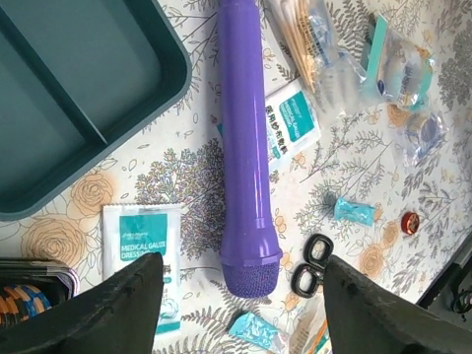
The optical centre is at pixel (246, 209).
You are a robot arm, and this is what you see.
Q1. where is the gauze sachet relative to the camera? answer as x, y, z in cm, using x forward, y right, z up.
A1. [29.9, -7.4, -1.2]

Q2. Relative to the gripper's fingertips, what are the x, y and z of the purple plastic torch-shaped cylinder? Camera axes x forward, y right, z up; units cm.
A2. [16.2, 0.6, -1.4]

